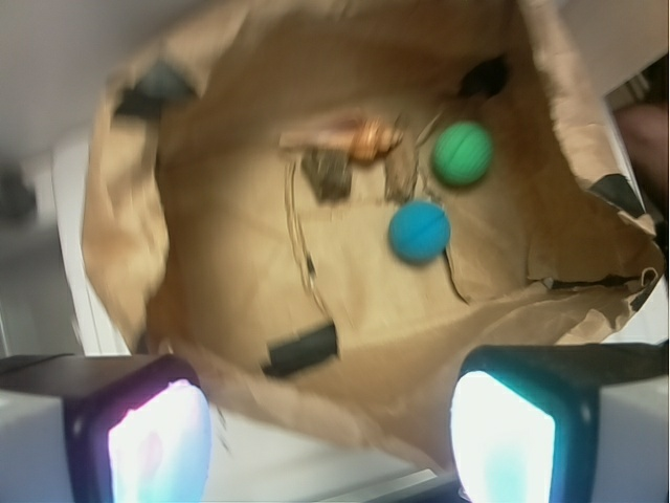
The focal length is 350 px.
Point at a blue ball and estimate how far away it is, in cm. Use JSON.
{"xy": [419, 232], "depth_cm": 21.3}
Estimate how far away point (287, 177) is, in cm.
24.7
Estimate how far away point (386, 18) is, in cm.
19.1
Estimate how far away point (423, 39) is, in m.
0.207
